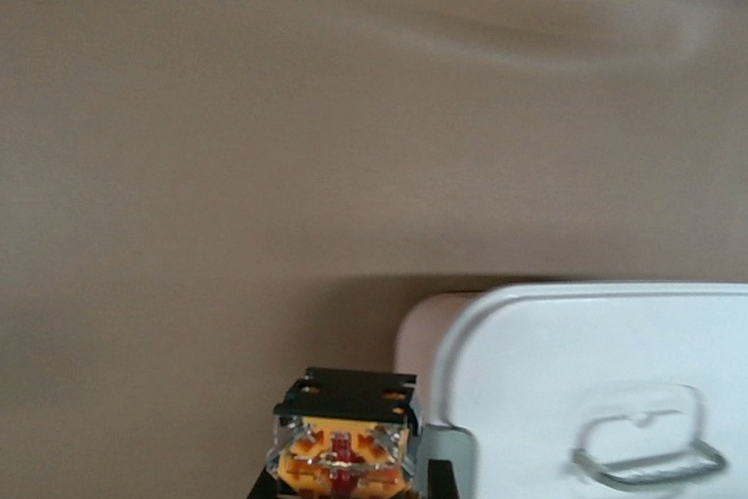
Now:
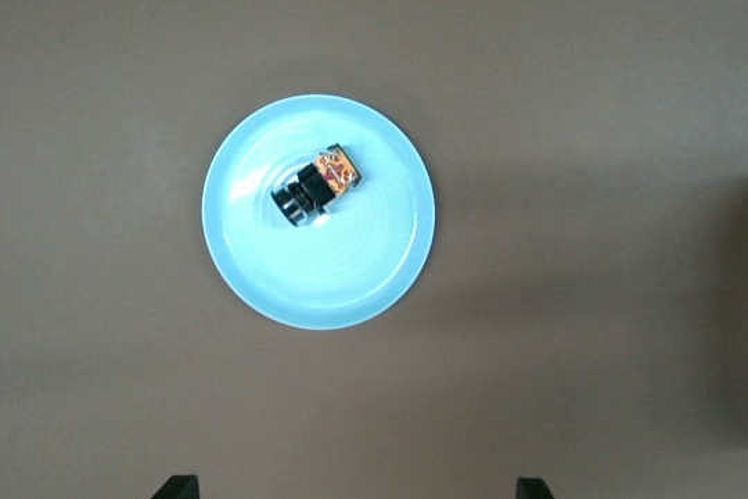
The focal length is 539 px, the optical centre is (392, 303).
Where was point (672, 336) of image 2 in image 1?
[245, 438]
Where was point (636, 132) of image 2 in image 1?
[201, 218]
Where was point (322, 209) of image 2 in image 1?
out of view
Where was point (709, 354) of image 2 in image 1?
hidden
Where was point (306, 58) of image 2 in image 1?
out of view
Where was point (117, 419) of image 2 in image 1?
out of view
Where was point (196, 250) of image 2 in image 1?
out of view
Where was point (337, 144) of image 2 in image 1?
out of view
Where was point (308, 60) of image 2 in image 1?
out of view
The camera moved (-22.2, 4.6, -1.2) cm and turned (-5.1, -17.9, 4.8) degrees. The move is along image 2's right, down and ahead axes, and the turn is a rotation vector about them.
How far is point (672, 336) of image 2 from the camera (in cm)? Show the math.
Same point in image 1: (245, 438)
Lens distortion: small
With the camera's turn undone = (245, 438) rotated by (5.1, 17.9, -4.8) degrees = (427, 389)
Disparity in x = 427 - 672 = -245 px
Pixels from centre = 427 - 392 = 35 px
Depth = (focal length * move right - pixels from centre * move ahead) / disparity = (539 * (-22.2) - 35 * (-1.2)) / (-245) = (-11965.8 - (-42)) / (-245) = -11923.8 / (-245) = 48.7 cm
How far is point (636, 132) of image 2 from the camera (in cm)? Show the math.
Same point in image 1: (201, 218)
Lens distortion: small
With the camera's turn undone = (201, 218) rotated by (5.1, 17.9, -4.8) degrees = (367, 183)
Disparity in x = 367 - 636 = -269 px
Pixels from centre = 367 - 392 = -25 px
Depth = (focal length * move right - pixels from centre * move ahead) / disparity = (539 * (-22.2) - (-25) * (-1.2)) / (-269) = (-11965.8 - 30) / (-269) = -11995.8 / (-269) = 44.6 cm
